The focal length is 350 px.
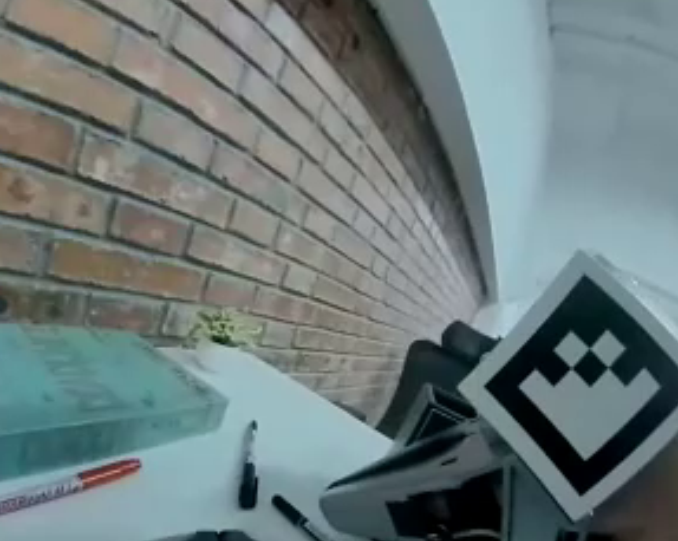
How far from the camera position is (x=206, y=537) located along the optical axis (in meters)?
0.08

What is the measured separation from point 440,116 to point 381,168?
0.24 meters

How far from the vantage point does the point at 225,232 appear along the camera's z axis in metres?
0.52

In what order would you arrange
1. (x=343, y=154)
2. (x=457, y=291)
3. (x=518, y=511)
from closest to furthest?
(x=518, y=511) → (x=343, y=154) → (x=457, y=291)

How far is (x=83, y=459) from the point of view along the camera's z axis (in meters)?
0.16

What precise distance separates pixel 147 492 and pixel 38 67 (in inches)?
15.34

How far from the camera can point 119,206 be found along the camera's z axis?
360 millimetres

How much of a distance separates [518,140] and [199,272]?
161.4cm

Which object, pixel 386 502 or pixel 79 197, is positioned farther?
pixel 79 197

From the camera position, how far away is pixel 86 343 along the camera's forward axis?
26.7 cm

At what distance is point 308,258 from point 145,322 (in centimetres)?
37.2

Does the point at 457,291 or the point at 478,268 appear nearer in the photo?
the point at 457,291

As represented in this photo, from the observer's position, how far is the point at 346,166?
0.76m

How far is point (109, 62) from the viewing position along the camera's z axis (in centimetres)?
31.3

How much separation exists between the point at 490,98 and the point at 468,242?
1.06 meters

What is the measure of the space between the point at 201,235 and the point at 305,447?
0.32 metres

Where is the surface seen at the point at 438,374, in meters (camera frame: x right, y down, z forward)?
(0.375, 0.364, 1.315)

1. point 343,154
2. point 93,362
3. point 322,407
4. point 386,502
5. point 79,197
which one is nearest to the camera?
point 386,502

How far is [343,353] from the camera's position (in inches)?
40.81

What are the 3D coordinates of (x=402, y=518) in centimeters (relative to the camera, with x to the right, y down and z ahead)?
(3.7, 11.2, 14.7)

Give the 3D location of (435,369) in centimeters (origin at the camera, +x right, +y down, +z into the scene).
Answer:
(36.8, 35.1, 132.9)

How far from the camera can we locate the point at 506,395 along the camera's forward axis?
0.12 m
